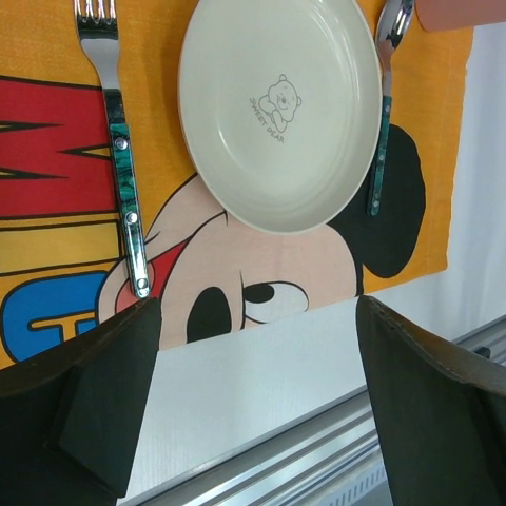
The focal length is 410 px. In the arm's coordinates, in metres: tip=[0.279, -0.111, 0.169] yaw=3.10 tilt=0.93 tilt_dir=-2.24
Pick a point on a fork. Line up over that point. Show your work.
Fork: pixel (97, 26)
Going straight down, the gripper lands at: (115, 252)
Error right in the picture ≈ -0.006 m
Error up in the picture ≈ 0.135 m
Picture right, in the arm's axes = (cos(yaw), sin(yaw)) = (cos(3.10), sin(3.10)) = (-0.999, 0.042)
Picture up, in the arm's axes = (-sin(yaw), cos(yaw)) = (-0.042, -0.999)
Move = error right × picture right + error up × picture up = -0.006 × (-0.999, 0.042) + 0.135 × (-0.042, -0.999) = (0.000, -0.135) m
Target = tip + move = (0.279, -0.111) + (0.000, -0.135) = (0.279, -0.246) m
Distance to move = √(0.000² + (-0.135)²) = 0.135 m
Already lined up (within 0.02 m)? 0.135 ≥ 0.02, so no
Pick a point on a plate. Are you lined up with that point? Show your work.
Plate: pixel (280, 94)
Going straight down, the gripper lands at: (115, 252)
Error right in the picture ≈ 0.133 m
Error up in the picture ≈ 0.114 m
Picture right, in the arm's axes = (cos(yaw), sin(yaw)) = (cos(3.10), sin(3.10)) = (-0.999, 0.042)
Picture up, in the arm's axes = (-sin(yaw), cos(yaw)) = (-0.042, -0.999)
Move = error right × picture right + error up × picture up = 0.133 × (-0.999, 0.042) + 0.114 × (-0.042, -0.999) = (-0.138, -0.108) m
Target = tip + move = (0.279, -0.111) + (-0.138, -0.108) = (0.141, -0.219) m
Distance to move = √((-0.138)² + (-0.108)²) = 0.175 m
Lined up (within 0.02 m)? 0.175 ≥ 0.02, so no
